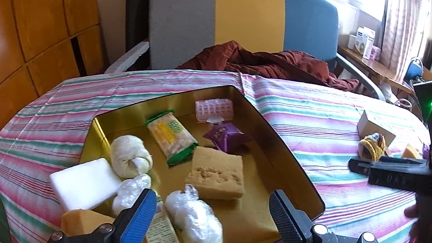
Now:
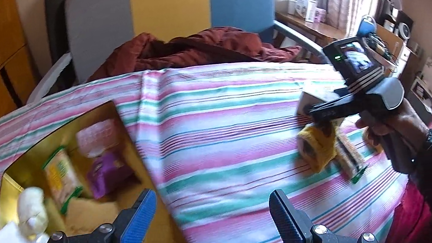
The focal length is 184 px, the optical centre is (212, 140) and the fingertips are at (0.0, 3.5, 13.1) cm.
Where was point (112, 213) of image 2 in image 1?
[240, 163]
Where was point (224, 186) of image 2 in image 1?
[313, 164]
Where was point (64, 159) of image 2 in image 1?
[176, 120]
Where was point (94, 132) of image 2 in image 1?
[213, 105]
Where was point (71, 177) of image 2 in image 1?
[187, 134]
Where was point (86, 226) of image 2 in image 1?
[214, 169]
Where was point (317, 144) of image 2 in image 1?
[373, 150]
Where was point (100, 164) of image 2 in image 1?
[222, 128]
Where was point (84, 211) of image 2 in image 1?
[212, 157]
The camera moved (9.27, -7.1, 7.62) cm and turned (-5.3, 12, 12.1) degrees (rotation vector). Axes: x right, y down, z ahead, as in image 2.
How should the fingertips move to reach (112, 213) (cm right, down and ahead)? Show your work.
Same point in image 1: (240, 163)
Lens distortion: too large to triangulate
Depth by eye ≈ 16.0 cm
Right of the camera ≈ -10.3 cm
Down from the camera ≈ 7.5 cm
Offset = (right, down, depth) − fingertips = (-10.3, 7.5, 16.0) − (0.0, 3.5, 13.1) = (-10.3, 4.0, 2.9) cm
Between the fingers? no
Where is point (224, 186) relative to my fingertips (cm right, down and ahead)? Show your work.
Same point in image 1: (313, 164)
Lens distortion: large, but it has little effect on this depth
With the camera's turn undone = (313, 164) rotated by (5.3, -12, -12.1) degrees = (268, 130)
Parallax in y = 130 − 186 = -56 px
Pixels from centre = 130 − 140 = -10 px
Depth = (focal length × move down − pixels from centre × move ahead) / parallax = (184 × (-7.1) − (-10) × 7.62) / (-56) = (-1306.4 − (-76.2)) / (-56) = -1230.2 / (-56) = 22.0 cm
Right of the camera = (x − centre x) × depth / focal length = (224 − 212) × 22.0 / 184 = 1.4 cm
Down from the camera = (y − centre y) × depth / focal length = (186 − 140) × 22.0 / 184 = 5.5 cm
Offset = (right, down, depth) − fingertips = (1.4, 5.5, 22.0) − (0.0, 3.5, 13.1) = (1.4, 2.0, 8.9) cm
Between the fingers? no
